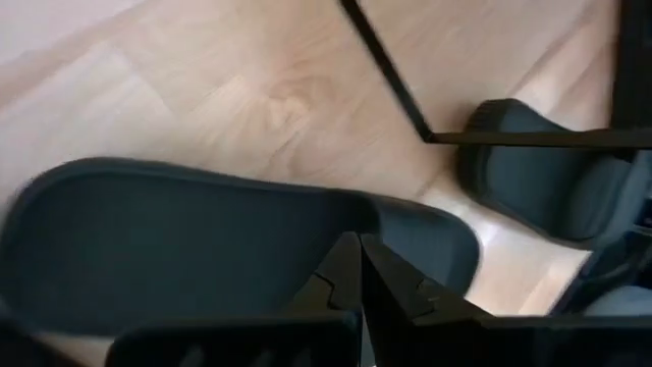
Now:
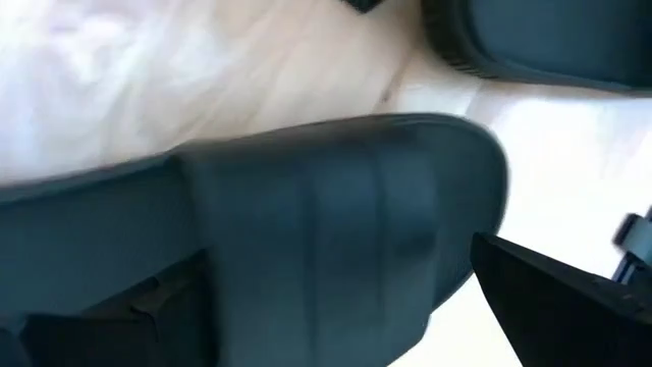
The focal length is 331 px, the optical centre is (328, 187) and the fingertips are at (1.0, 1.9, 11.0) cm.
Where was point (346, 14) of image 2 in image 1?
[417, 141]
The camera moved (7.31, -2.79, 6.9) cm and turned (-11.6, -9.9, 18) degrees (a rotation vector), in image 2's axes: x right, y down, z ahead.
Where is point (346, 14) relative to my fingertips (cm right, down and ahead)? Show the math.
Match in image 1: (417, 141)
Lens distortion: small
Corrected for the turn = (417, 141) rotated by (11.6, 9.9, -18) degrees = (456, 27)
Shift in x = 456 − 346 = 110 px
Pixels from centre = 456 − 328 = 128 px
Depth = (focal length × move right − pixels from centre × move ahead) / shift = (331 × 7.31 − 128 × 6.9) / 110 = (2419.61 − 883.2) / 110 = 1536.41 / 110 = 14.0 cm
Right of the camera = (x − centre x) × depth / focal length = (346 − 328) × 14.0 / 331 = 0.8 cm
Down from the camera = (y − centre y) × depth / focal length = (14 − 187) × 14.0 / 331 = -7.3 cm
From the fingertips = (right, down, depth) − fingertips = (0.8, -7.3, 14.0) − (1.0, 1.9, 11.0) = (-0.2, -9.2, 3.0) cm
Between the fingers? no
